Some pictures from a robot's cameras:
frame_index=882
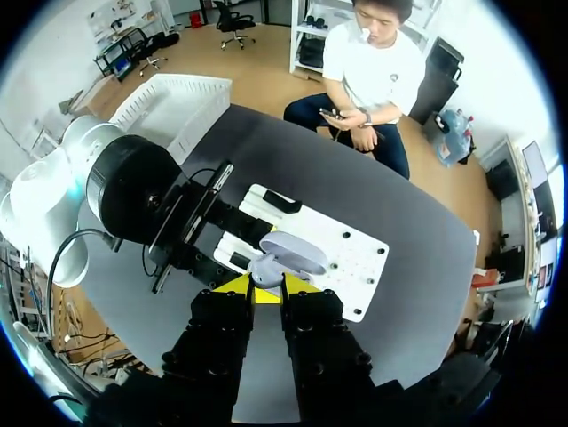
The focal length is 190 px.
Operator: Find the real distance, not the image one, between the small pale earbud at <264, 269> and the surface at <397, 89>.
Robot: 85.2 centimeters
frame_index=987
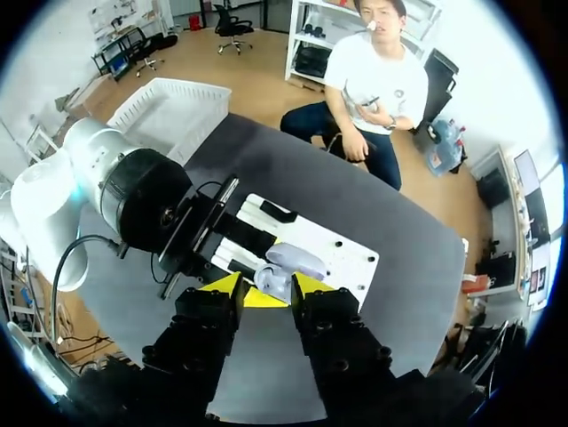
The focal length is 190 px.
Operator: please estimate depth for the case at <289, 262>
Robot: 13.3 centimeters
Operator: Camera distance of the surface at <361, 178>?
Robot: 41.1 centimeters
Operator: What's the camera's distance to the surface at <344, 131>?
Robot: 67.4 centimeters
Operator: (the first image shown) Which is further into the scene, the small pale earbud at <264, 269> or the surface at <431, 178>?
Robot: The surface at <431, 178>
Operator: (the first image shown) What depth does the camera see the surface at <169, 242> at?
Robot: 13.0 centimeters
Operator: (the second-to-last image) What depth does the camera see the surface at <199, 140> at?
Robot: 40.7 centimeters
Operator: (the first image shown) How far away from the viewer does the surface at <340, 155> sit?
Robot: 39.2 centimeters
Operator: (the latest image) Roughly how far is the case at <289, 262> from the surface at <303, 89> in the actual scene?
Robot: 204.2 centimeters
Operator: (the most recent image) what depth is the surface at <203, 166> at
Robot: 39.9 centimeters
